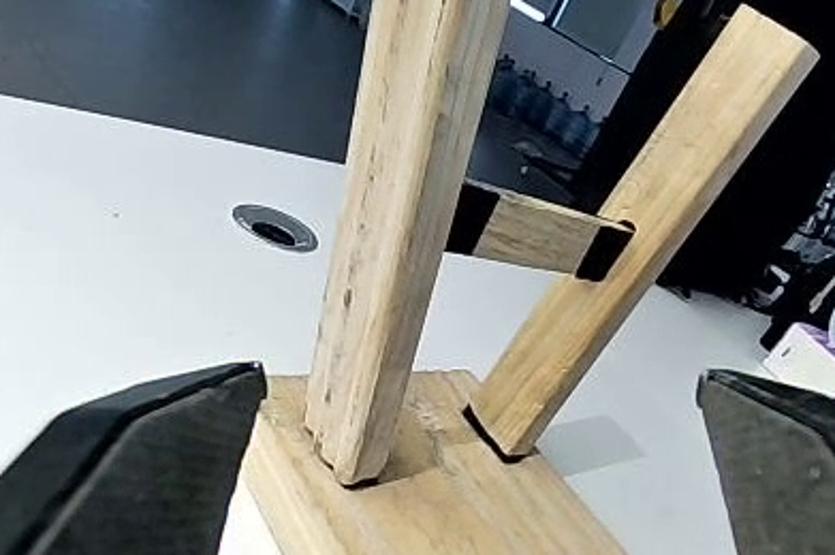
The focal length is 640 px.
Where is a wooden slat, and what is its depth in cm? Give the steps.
Location: (757, 65)
Edge pixels: (495, 443), (781, 28)
Size in pixels = √((781 - 495)² + (443 - 28)²) = 504 px
Actual size ≈ 22.0 cm
Depth = focal length · actual size / size in pixels = 640 · 22.0 / 504 = 27.9 cm
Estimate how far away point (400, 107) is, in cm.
18.7
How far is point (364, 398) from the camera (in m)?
0.228
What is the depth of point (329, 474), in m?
0.244
